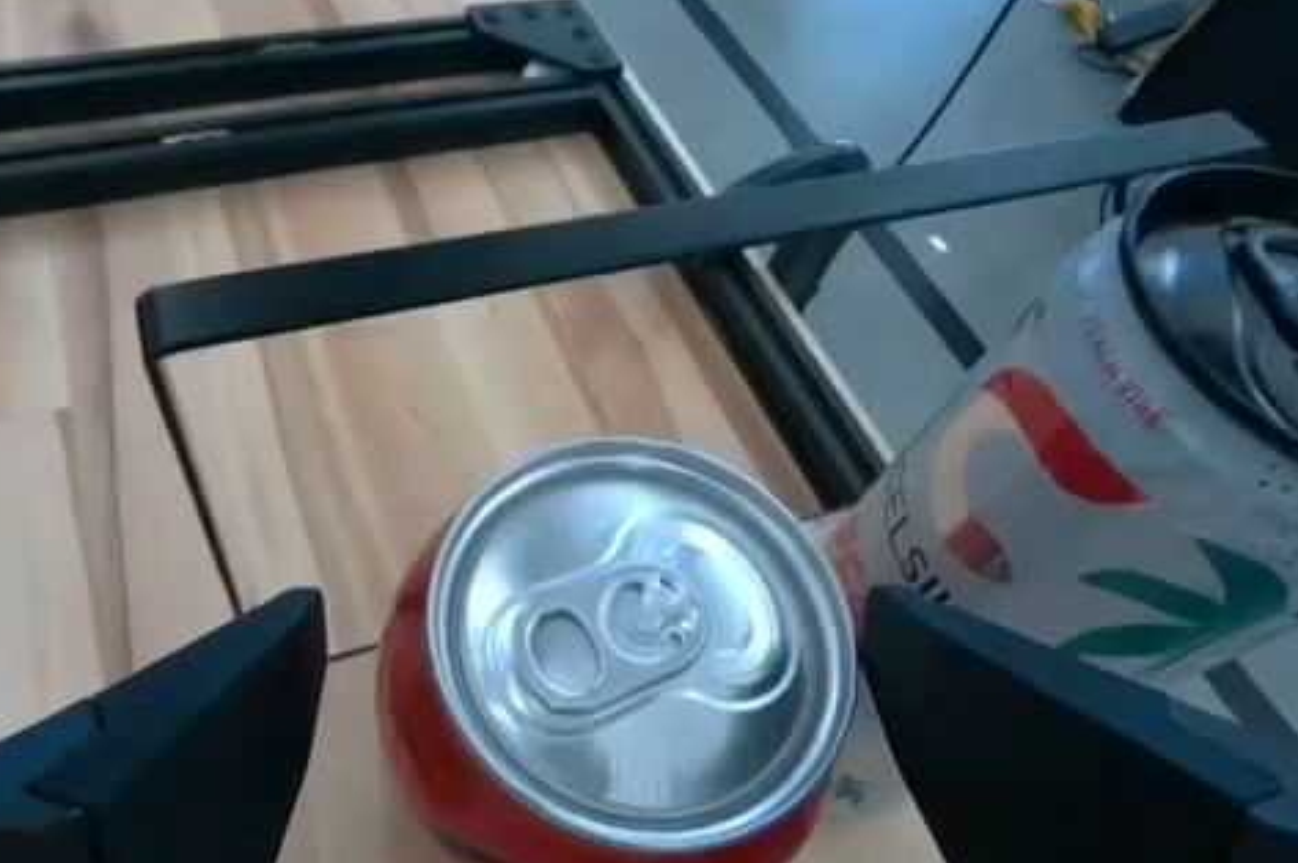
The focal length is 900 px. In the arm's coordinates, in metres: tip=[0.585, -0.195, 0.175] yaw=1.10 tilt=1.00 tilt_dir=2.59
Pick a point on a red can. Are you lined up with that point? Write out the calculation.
Red can: pixel (639, 655)
Spot straight below the gripper: (603, 625)
Offset right in the image ≈ 0.005 m
Offset up in the image ≈ -0.004 m
Image right, in the arm's axes = (cos(yaw), sin(yaw)) = (cos(1.10), sin(1.10)) = (0.454, 0.891)
Image up, in the arm's axes = (-sin(yaw), cos(yaw)) = (-0.891, 0.454)
Move = offset right × image right + offset up × image up = 0.005 × (0.454, 0.891) + (-0.004) × (-0.891, 0.454) = (0.006, 0.003) m
New position = tip + move = (0.585, -0.195) + (0.006, 0.003) = (0.591, -0.192) m
Length of the move = √(0.006² + 0.003²) = 0.007 m
Lined up (within 0.02 m)? 0.007 < 0.02, so yes
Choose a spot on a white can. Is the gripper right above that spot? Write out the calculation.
White can: pixel (1175, 435)
Spot straight below the gripper: (603, 625)
Offset right in the image ≈ 0.064 m
Offset up in the image ≈ 0.013 m
Image right, in the arm's axes = (cos(yaw), sin(yaw)) = (cos(1.10), sin(1.10)) = (0.454, 0.891)
Image up, in the arm's axes = (-sin(yaw), cos(yaw)) = (-0.891, 0.454)
Move = offset right × image right + offset up × image up = 0.064 × (0.454, 0.891) + 0.013 × (-0.891, 0.454) = (0.017, 0.063) m
New position = tip + move = (0.585, -0.195) + (0.017, 0.063) = (0.602, -0.132) m
Length of the move = √(0.017² + 0.063²) = 0.065 m
Lined up (within 0.02 m)? 0.065 ≥ 0.02, so no
